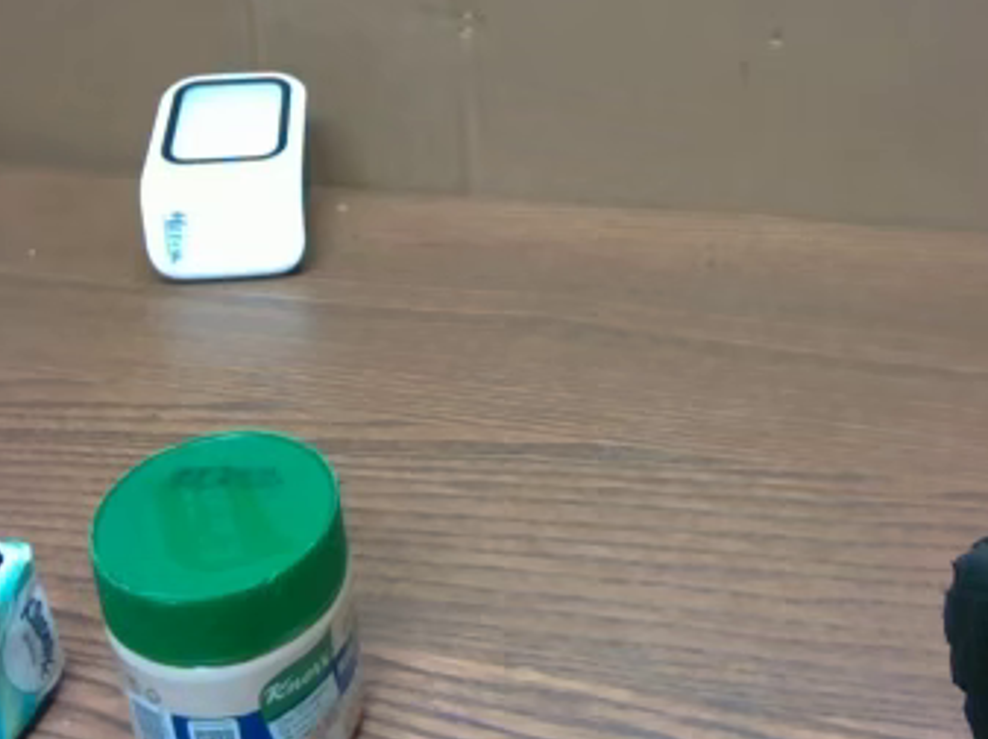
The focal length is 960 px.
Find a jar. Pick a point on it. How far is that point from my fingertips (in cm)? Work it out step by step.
Where the fingertips would meet: pixel (493, 583), depth ≈ 9.5 cm
Jar: pixel (221, 532), depth ≈ 24.7 cm
Ahead = object depth − fingertip depth = 24.7 − 9.5 = 15.2 cm
Right of the fingertips ≈ -7.1 cm
Down from the fingertips ≈ 4.3 cm
Total distance = √(ahead² + right² + down²) = √(15.2² + (-7.1)² + 4.3²) = 17.3 cm
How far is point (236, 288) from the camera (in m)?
0.541
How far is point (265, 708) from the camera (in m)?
0.239
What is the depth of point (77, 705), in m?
0.297
